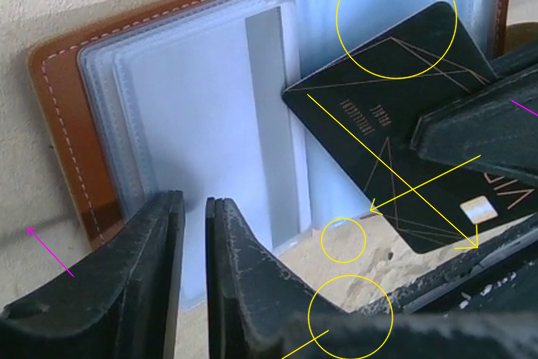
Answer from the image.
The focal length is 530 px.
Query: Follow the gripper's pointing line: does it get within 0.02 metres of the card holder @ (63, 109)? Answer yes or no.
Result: No.
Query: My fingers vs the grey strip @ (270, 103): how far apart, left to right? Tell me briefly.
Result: 0.023 metres right to line up with the grey strip @ (270, 103).
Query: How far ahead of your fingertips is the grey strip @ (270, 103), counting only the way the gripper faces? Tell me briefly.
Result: I'd say 0.029 metres.
